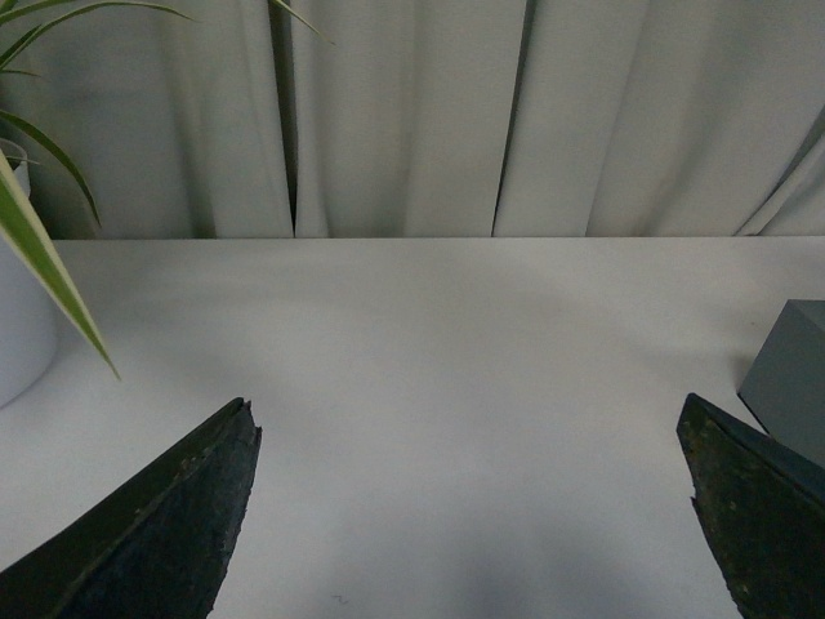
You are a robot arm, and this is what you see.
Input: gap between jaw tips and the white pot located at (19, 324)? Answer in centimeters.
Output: Approx. 33.9 cm.
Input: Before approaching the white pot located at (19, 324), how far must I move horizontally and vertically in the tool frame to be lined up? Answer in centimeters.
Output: 25.7 cm to the left and 9.8 cm down.
